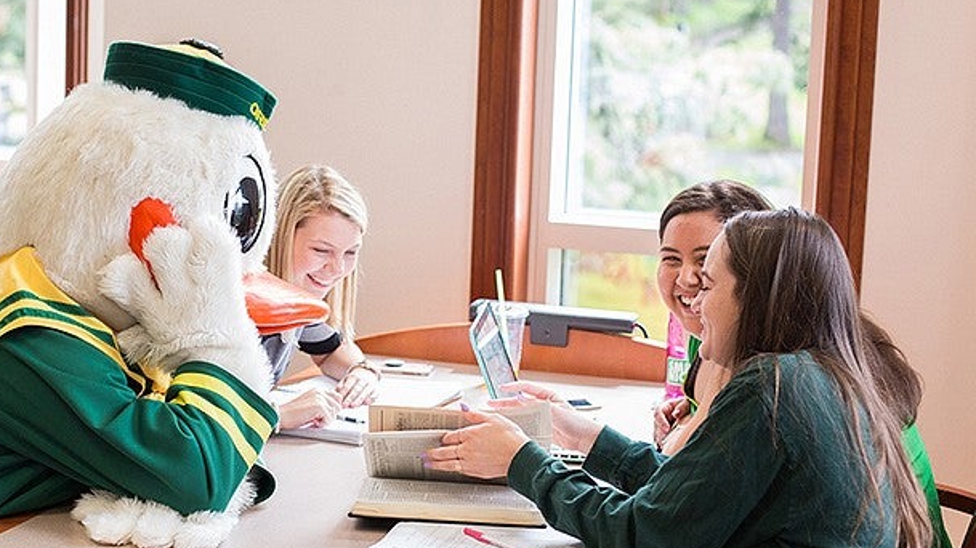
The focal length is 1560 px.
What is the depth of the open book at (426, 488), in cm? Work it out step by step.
Edge pixels: (362, 438), (550, 447)
Physical size ≈ 25.4 cm
Size in pixels = √((550 - 362)² + (447 - 438)²) = 188 px
Depth = focal length × physical size / size in pixels = 1560 × 25.4 / 188 = 210.8 cm
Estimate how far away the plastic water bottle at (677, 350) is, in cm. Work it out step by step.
Edge pixels: (674, 313), (672, 398)
Physical size ≈ 15.5 cm
Size in pixels = √((674 - 672)² + (398 - 313)²) = 85 px
Depth = focal length × physical size / size in pixels = 1560 × 15.5 / 85 = 284.5 cm
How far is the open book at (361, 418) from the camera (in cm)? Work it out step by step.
Edge pixels: (275, 392), (458, 397)
Physical size ≈ 33.7 cm
Size in pixels = √((458 - 275)² + (397 - 392)²) = 183 px
Depth = focal length × physical size / size in pixels = 1560 × 33.7 / 183 = 287.3 cm
